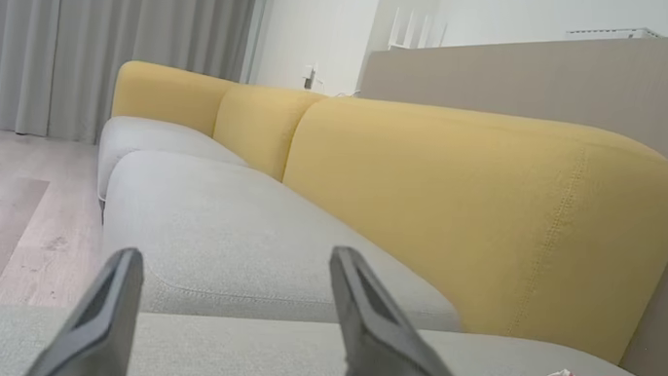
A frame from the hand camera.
straight-line distance the surface at 4,197 to the surface at 22,86: 1.75 metres
larger camera distance the surface at 526,17 or the surface at 22,86: the surface at 22,86
distance camera to the surface at 118,211: 1.00 metres
viewer distance to the surface at 226,169: 1.44 metres
